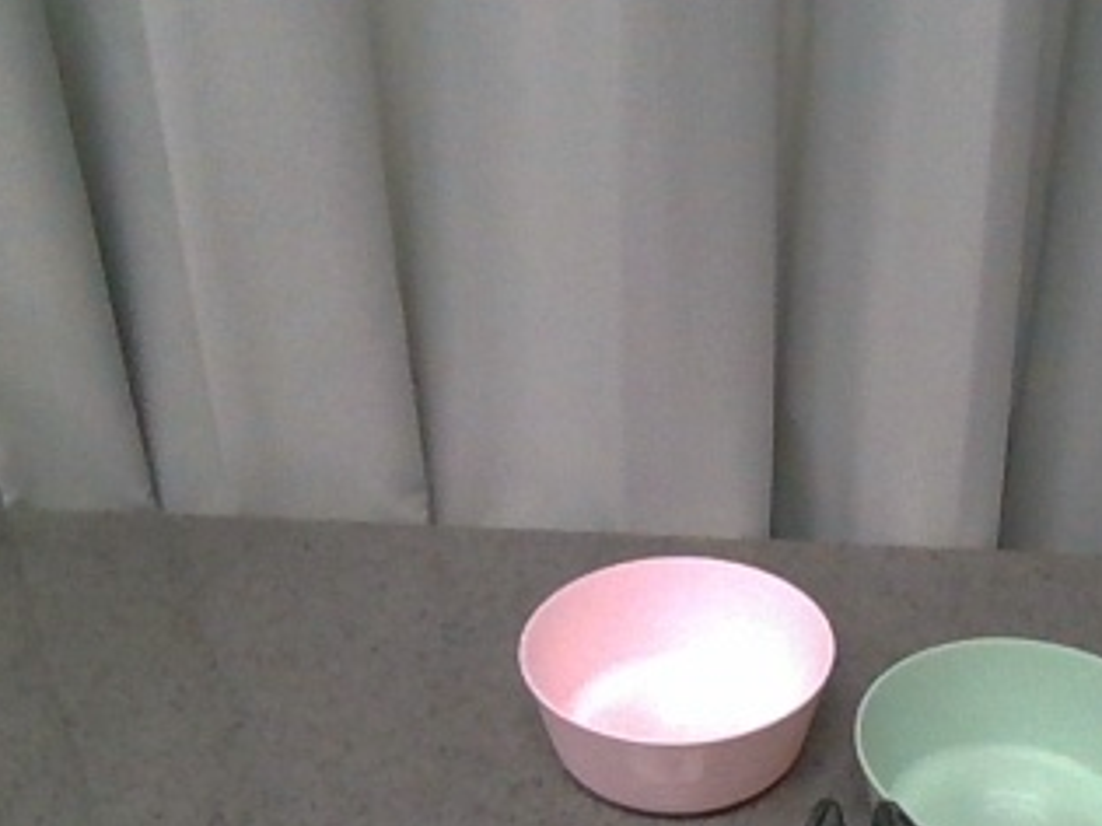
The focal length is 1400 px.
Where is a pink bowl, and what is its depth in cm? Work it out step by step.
Position in the image: (676, 666)
Opposite edges: (526, 686), (823, 686)
Apparent size = 823 − 526 = 297 px
True size ≈ 11.5 cm
Distance from the camera = focal length × true size ÷ apparent size = 1400 × 11.5 ÷ 297 = 54.2 cm
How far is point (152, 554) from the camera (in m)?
0.680
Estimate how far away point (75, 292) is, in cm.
64.9
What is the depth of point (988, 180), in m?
0.597
